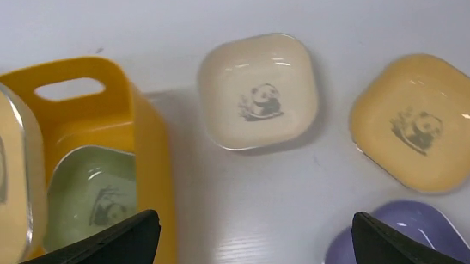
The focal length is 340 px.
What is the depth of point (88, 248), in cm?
9.7
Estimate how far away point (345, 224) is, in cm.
39.1
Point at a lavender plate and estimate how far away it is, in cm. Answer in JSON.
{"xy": [417, 220], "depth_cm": 37.2}
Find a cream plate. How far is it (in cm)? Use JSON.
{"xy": [256, 81], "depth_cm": 44.4}
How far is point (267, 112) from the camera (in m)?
0.433
